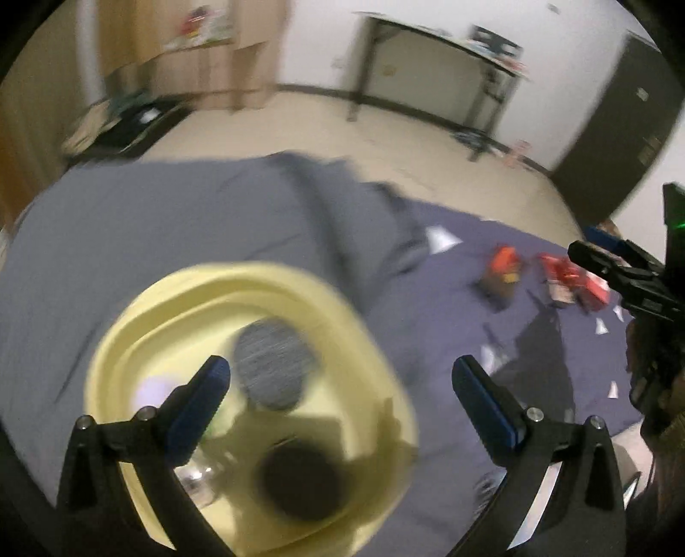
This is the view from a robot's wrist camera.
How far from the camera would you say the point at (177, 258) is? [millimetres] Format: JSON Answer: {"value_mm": 241}
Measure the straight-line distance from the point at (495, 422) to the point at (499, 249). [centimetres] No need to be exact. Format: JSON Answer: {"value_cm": 33}
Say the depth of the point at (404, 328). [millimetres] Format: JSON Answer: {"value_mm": 230}
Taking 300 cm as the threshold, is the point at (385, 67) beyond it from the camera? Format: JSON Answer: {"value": false}
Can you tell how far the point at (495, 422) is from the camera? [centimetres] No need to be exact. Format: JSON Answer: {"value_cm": 7}
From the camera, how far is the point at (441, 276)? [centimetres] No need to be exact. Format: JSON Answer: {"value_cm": 29}
